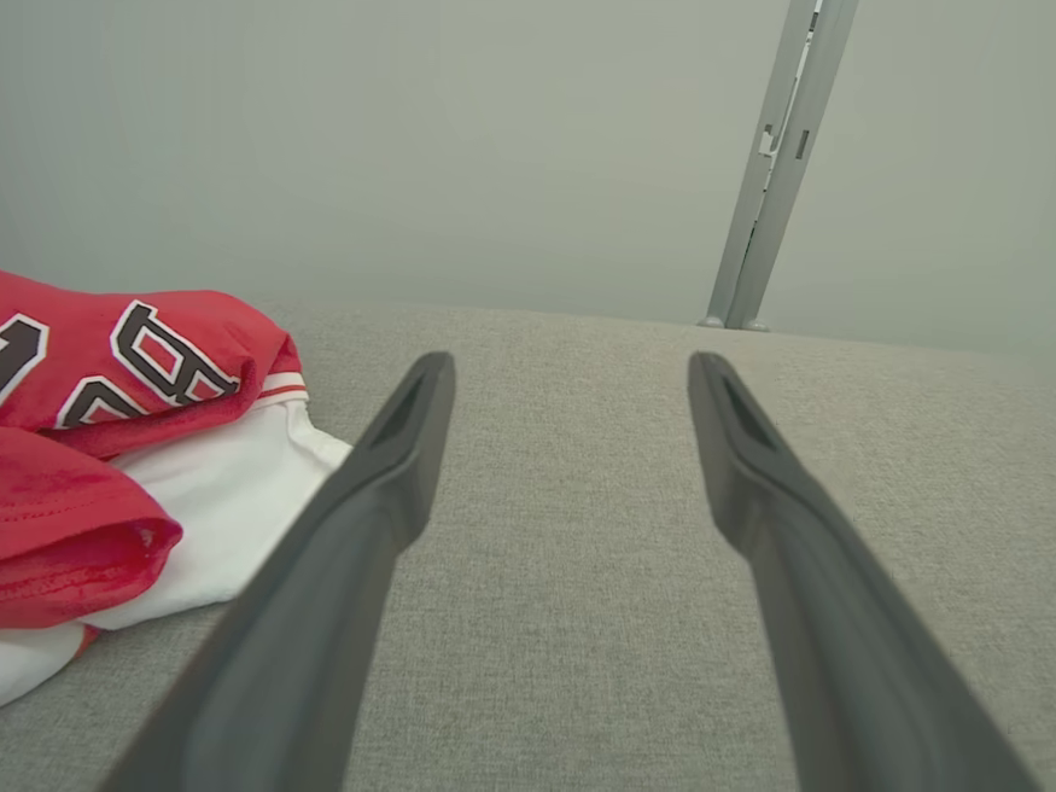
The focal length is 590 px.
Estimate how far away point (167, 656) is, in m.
0.211
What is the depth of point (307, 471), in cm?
28.6
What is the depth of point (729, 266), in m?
0.781
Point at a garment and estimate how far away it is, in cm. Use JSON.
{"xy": [1, 453], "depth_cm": 18.7}
